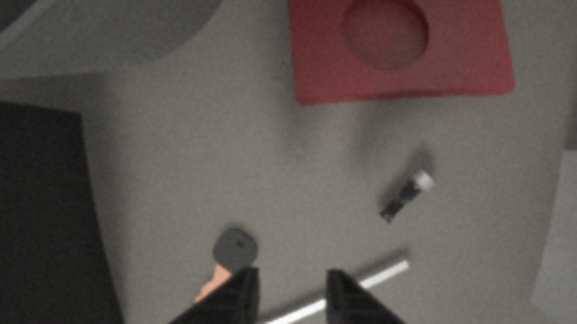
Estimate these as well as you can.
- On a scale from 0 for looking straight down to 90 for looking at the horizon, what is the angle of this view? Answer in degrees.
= 9
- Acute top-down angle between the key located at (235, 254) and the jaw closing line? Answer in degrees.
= 57
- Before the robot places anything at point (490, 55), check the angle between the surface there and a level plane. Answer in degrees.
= 0
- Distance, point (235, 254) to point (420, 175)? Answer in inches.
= 4
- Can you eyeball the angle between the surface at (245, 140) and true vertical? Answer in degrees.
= 90
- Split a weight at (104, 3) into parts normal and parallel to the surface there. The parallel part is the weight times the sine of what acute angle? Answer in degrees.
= 82
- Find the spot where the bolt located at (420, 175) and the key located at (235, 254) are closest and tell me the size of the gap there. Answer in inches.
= 2
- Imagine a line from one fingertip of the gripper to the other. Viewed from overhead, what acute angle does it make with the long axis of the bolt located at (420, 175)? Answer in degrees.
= 47
